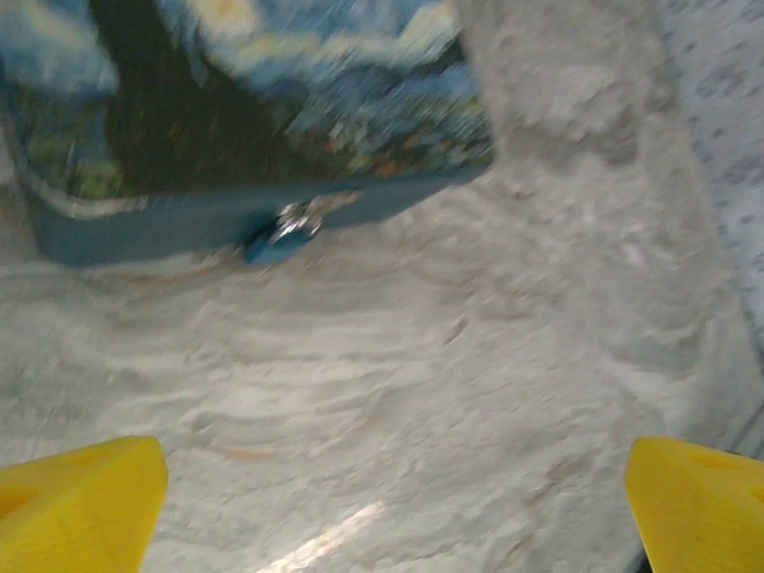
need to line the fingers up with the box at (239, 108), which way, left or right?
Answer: Left
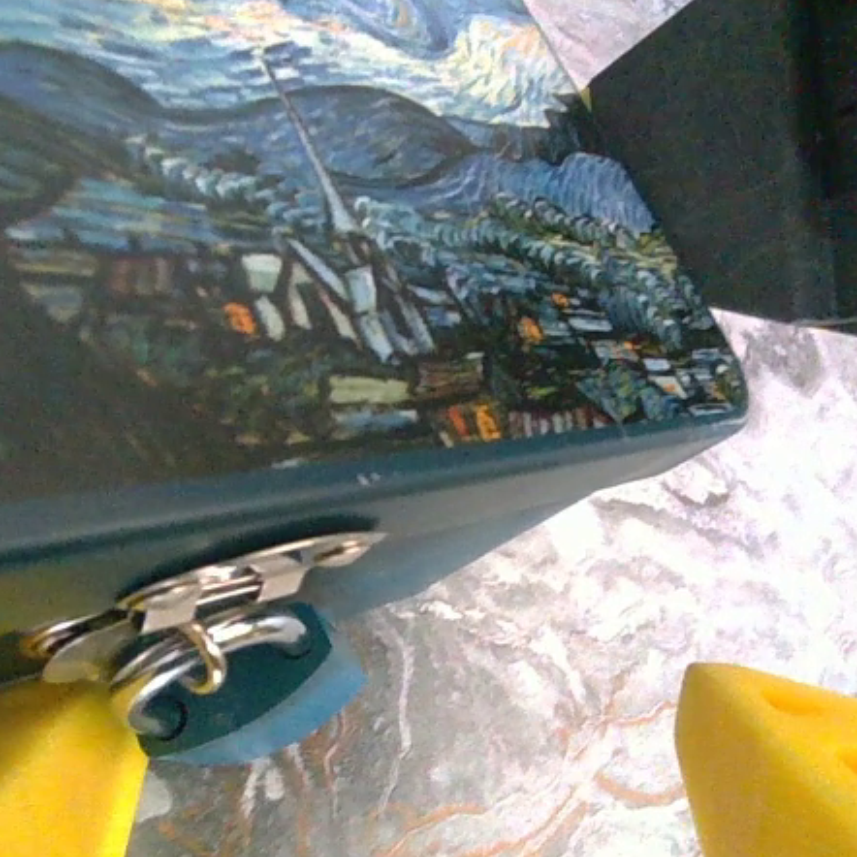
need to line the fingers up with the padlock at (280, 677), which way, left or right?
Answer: Left
